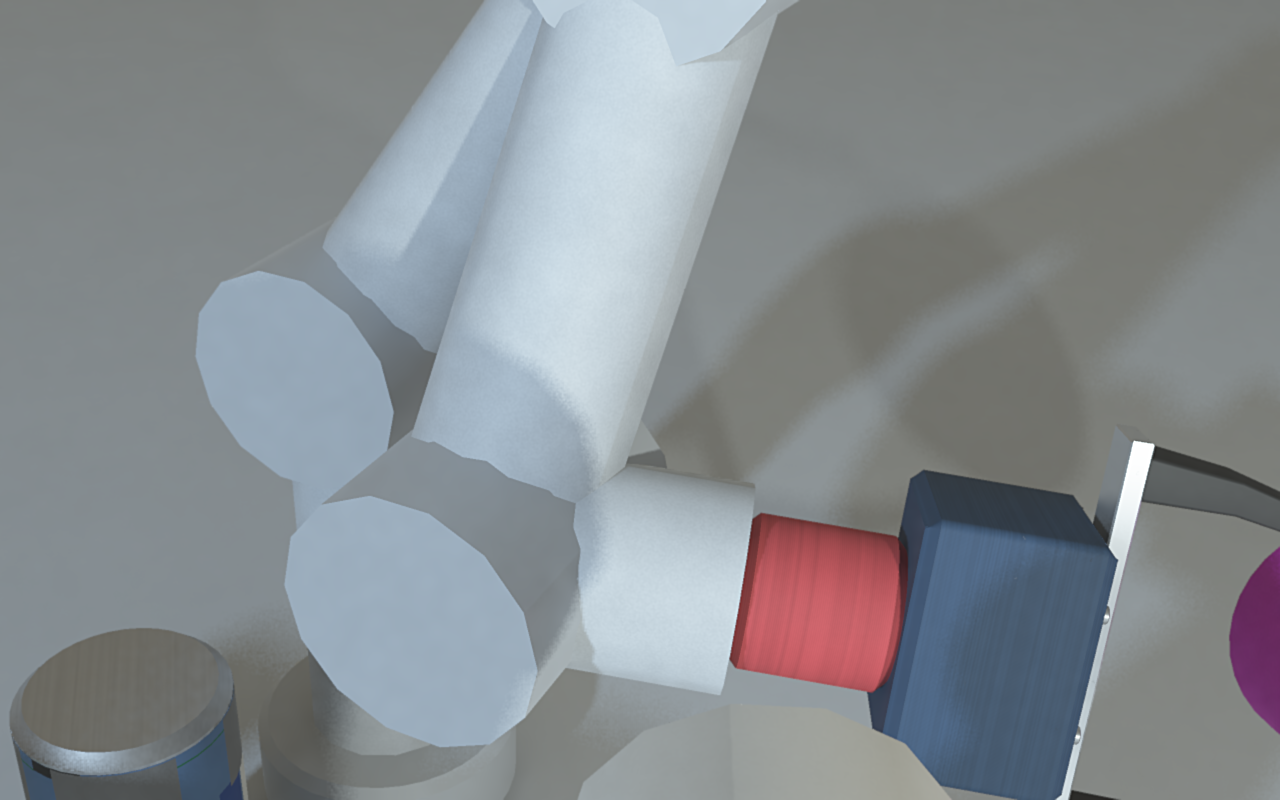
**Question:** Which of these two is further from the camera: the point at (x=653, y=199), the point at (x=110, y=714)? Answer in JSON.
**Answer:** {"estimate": "point at (x=110, y=714)"}

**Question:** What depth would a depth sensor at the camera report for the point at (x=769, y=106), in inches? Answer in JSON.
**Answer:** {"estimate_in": 53.0}

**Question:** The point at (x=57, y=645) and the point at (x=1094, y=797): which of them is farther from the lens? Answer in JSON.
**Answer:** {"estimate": "point at (x=57, y=645)"}

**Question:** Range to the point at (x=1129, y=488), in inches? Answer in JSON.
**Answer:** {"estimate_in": 15.3}

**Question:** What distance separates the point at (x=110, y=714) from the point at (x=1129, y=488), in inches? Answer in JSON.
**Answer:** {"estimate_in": 11.9}

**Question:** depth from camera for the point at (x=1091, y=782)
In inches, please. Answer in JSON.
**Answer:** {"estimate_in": 24.3}

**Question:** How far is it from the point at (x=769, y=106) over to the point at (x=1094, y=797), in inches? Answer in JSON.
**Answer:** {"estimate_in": 39.1}

